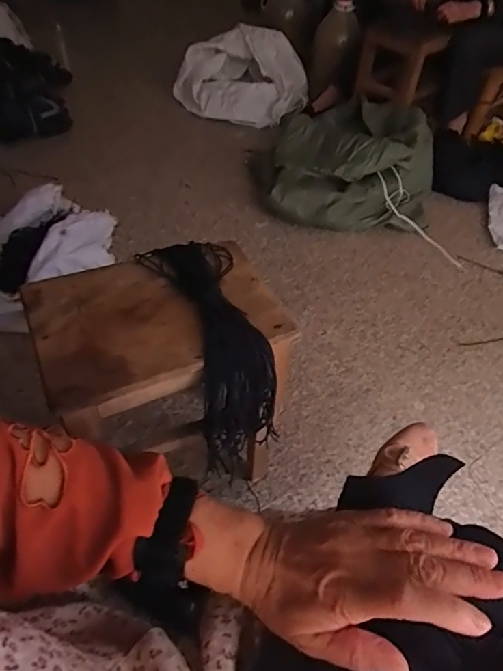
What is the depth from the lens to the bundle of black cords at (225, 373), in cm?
70.9
